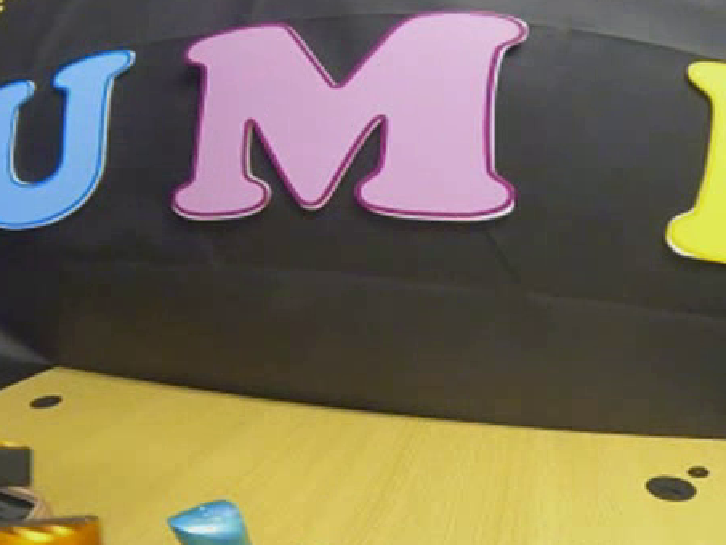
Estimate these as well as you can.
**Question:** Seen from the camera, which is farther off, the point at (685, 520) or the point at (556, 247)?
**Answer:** The point at (556, 247)

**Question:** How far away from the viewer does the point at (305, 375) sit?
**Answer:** 0.604 m

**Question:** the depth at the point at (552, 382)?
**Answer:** 0.525 m

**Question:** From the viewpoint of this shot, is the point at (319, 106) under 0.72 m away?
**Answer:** Yes

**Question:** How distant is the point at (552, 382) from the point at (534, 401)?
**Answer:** 0.036 m

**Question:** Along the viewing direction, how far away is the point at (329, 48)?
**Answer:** 0.483 m

